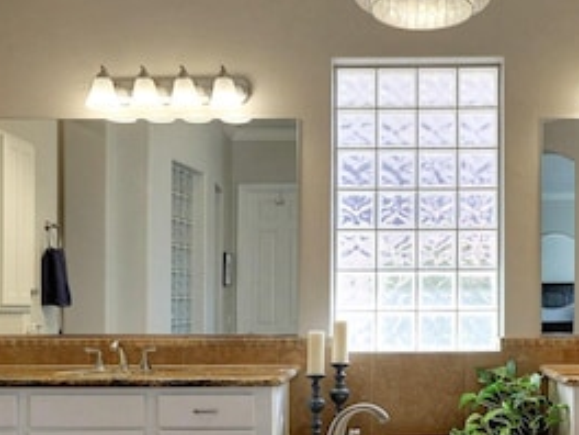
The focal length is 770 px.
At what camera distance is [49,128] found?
12.7 ft

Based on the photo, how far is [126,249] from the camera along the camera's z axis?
12.3 ft

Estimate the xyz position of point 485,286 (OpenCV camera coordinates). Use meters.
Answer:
(0.93, 0.33, 3.57)

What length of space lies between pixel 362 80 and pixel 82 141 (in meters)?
1.34

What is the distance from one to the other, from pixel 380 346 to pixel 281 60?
4.61ft

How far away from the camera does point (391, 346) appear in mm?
3592

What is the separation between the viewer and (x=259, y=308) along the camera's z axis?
11.9 ft

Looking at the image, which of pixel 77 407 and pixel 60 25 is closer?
pixel 77 407

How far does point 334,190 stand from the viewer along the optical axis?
12.1ft

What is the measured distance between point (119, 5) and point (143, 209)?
952mm

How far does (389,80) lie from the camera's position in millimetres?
3722

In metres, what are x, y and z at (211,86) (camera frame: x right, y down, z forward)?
(-0.34, -0.59, 3.76)

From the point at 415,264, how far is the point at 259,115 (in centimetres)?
100

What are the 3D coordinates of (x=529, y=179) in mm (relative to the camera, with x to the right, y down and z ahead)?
(1113, -178, 3503)

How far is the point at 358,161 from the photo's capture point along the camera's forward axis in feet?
12.2

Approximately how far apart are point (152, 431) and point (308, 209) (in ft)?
3.99

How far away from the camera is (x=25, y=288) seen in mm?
3751

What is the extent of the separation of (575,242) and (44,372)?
98.1 inches

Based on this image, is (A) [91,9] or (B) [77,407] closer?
(B) [77,407]

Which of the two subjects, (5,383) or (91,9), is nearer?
(5,383)

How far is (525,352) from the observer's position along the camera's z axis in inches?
134
